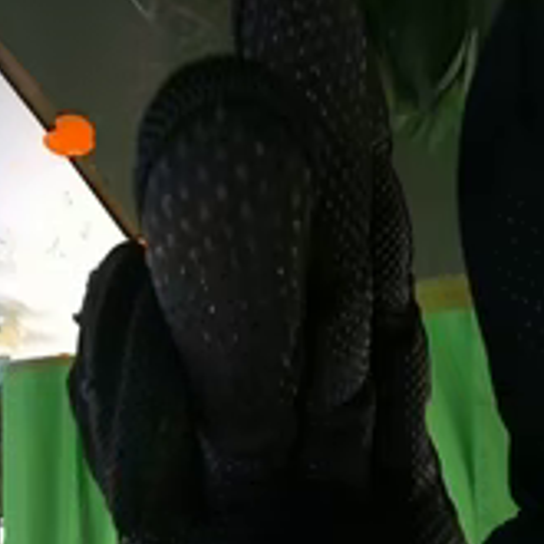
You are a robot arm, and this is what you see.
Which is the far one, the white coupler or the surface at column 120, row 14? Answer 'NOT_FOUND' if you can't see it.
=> NOT_FOUND
At which pixel can you see a glossy orange marker, and how far away, in cm? Answer 'NOT_FOUND' if you can't see it.
=> column 70, row 136, 14.8 centimeters
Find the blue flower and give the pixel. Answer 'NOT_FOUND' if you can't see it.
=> NOT_FOUND
